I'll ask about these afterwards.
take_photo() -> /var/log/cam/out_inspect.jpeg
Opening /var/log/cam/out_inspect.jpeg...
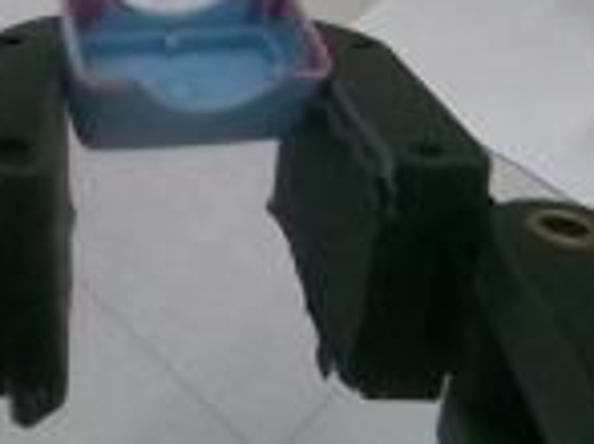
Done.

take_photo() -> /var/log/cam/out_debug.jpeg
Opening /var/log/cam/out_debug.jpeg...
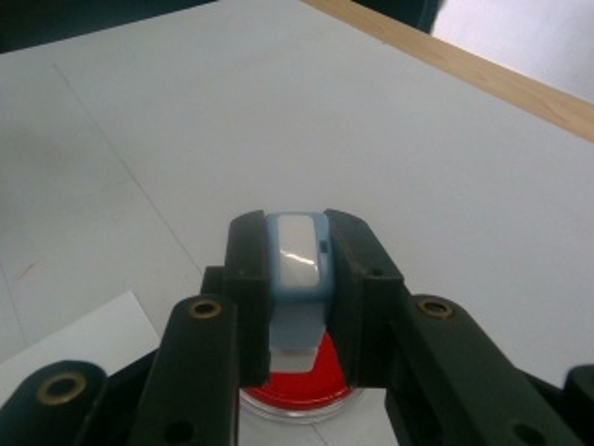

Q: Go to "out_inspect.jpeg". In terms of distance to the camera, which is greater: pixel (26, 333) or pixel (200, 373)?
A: pixel (200, 373)
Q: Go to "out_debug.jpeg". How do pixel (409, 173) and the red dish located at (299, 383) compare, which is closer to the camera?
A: the red dish located at (299, 383)
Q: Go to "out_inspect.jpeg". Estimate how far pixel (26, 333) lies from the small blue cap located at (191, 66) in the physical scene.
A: 2.9 centimetres
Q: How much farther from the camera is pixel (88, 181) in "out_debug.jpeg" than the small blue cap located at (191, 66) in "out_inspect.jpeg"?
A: 18.0 centimetres
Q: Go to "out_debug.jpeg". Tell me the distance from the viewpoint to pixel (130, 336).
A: 19.1 centimetres
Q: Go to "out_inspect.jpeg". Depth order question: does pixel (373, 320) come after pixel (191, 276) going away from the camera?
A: no
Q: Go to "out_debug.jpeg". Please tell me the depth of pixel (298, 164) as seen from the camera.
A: 28.7 centimetres
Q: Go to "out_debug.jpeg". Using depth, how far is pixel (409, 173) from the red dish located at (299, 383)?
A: 17.2 centimetres
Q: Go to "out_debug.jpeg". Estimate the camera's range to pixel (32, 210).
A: 24.2 centimetres
